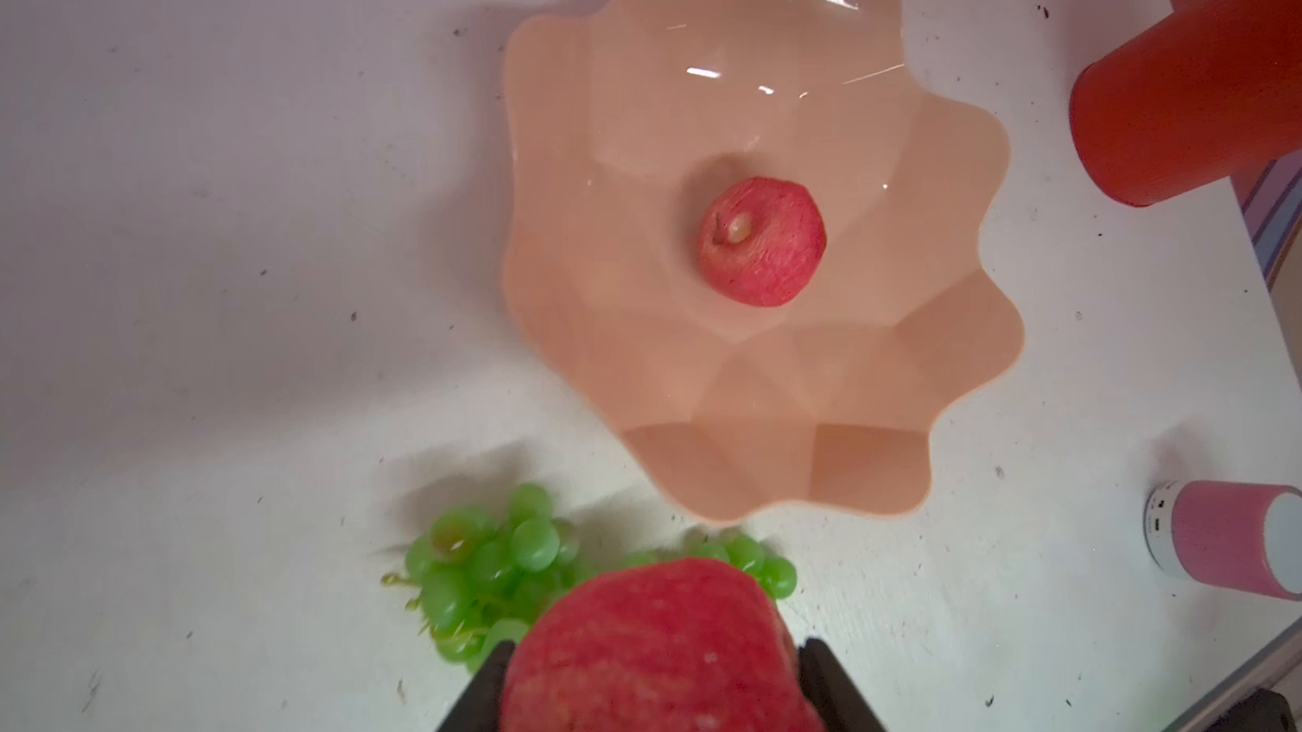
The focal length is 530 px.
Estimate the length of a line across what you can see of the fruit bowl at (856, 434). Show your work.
Physical span ≈ 23.9 cm
Edge pixels: (599, 11), (929, 456)
Span in the image = √((929 - 599)² + (456 - 11)²) = 554 px
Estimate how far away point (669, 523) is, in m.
0.268
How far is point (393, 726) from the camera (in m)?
0.222
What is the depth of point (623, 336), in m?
0.258
